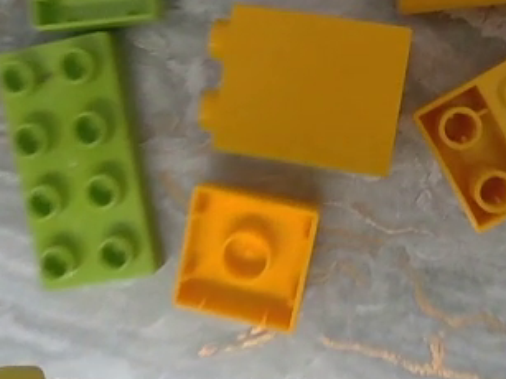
Query: A point further along the ray from the small orange square brick at pixel (244, 254) past the green brick at pixel (78, 162) lies on which side of the green brick at pixel (78, 162), left or right?
A. left B. right
Result: A
Query: In photo terms, if a rope tied to the green brick at pixel (78, 162) is pulled rightwards, does the green brick at pixel (78, 162) move away from the centre or toward the centre?
A. toward the centre B. away from the centre
Result: A
Query: In a y-up frame laid over the photo, is the y component of the offset vector from the small orange square brick at pixel (244, 254) toward the green brick at pixel (78, 162) positive or negative?
A. positive B. negative
Result: A
